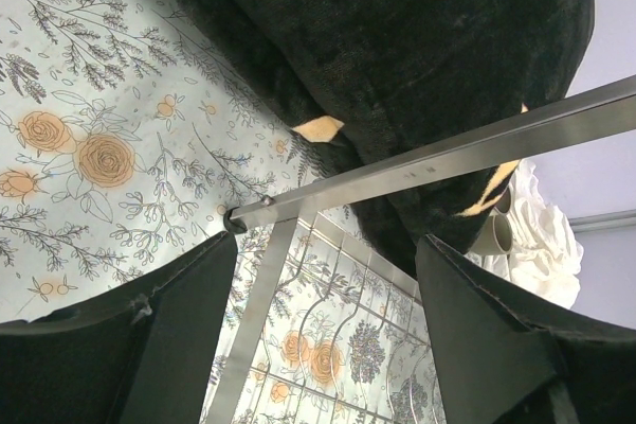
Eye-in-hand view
Would you say the rack bar at [631, 103] is left or right of the gripper?
right
would 0.7 inches of forward travel leave the gripper short of the rack bar at [631, 103]
(yes/no)
yes
